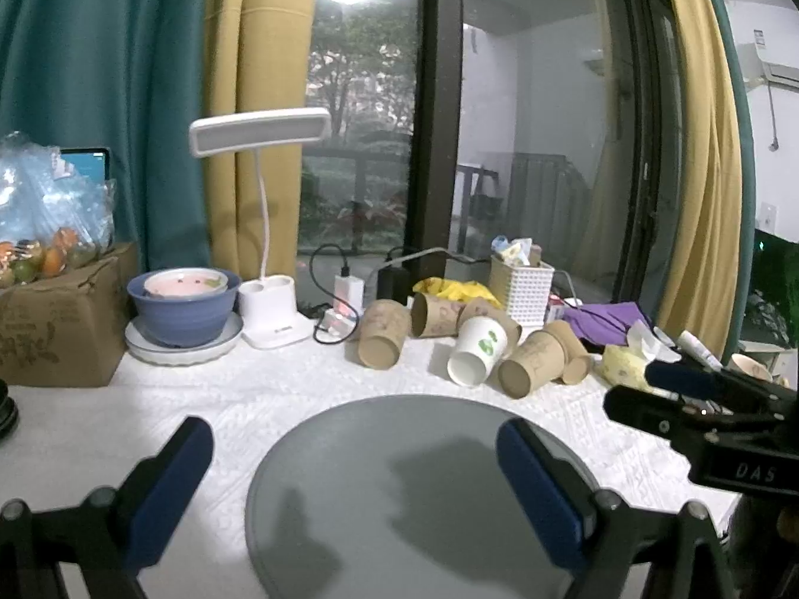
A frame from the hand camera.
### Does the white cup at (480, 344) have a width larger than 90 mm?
no

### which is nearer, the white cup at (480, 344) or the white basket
the white cup

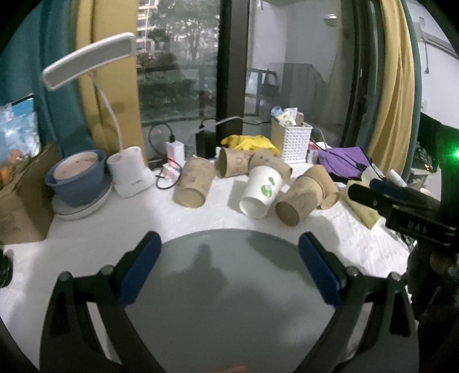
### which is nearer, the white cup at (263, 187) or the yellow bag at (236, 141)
the white cup

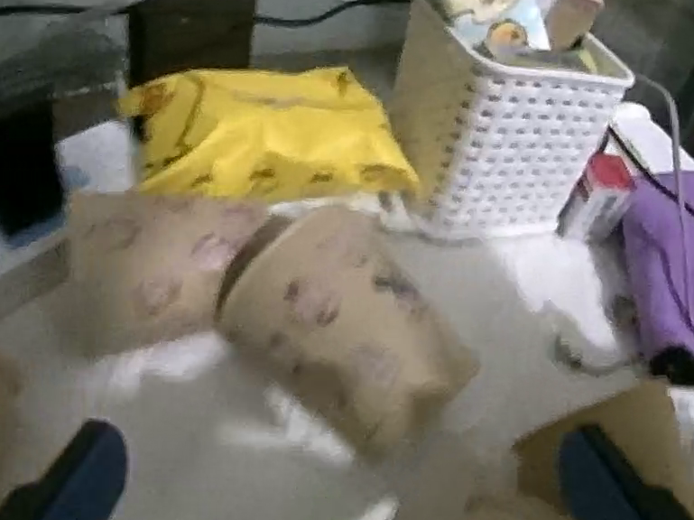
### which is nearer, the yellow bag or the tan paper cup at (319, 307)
the tan paper cup

